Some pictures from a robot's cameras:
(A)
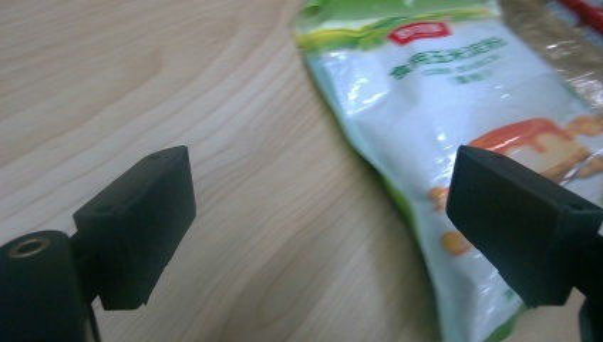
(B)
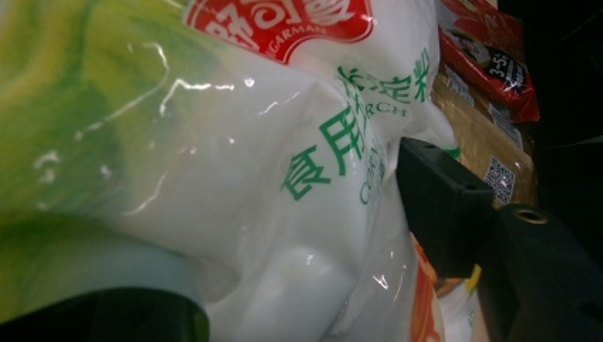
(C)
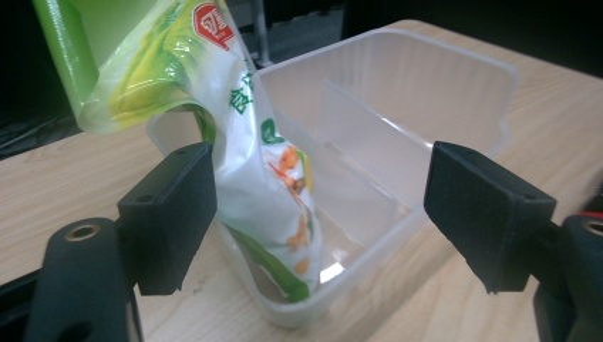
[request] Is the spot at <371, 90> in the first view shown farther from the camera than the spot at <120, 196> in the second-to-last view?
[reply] yes
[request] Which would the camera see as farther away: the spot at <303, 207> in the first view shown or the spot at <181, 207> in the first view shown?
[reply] spot at <303, 207> in the first view shown
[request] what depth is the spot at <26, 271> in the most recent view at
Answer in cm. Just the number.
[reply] 21.7
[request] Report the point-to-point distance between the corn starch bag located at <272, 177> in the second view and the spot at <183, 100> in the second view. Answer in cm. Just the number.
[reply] 2.8
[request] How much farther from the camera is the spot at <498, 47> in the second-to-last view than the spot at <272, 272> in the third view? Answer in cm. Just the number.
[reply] 6.3
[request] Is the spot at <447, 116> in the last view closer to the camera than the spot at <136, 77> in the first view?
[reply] no
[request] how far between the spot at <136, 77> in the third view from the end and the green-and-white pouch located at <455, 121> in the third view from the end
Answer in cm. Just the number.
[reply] 15.5
